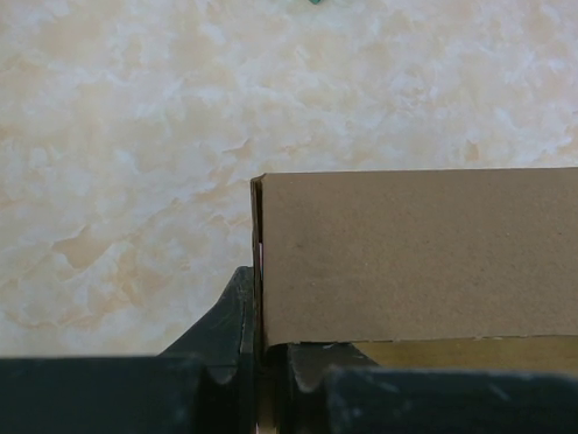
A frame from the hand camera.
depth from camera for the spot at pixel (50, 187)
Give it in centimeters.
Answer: The spot at pixel (50, 187) has a depth from the camera of 34.2 cm.
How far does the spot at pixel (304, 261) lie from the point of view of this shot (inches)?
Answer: From the viewpoint of this photo, the spot at pixel (304, 261) is 3.9 in away.
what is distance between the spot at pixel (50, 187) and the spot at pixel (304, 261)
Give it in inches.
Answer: The segment joining the spot at pixel (50, 187) and the spot at pixel (304, 261) has a length of 12.2 in.
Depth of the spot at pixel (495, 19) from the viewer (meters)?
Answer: Seen from the camera, the spot at pixel (495, 19) lies at a depth of 0.464 m.
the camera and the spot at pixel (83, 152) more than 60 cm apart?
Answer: Nope.
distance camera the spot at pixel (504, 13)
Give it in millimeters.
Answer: The depth of the spot at pixel (504, 13) is 468 mm.
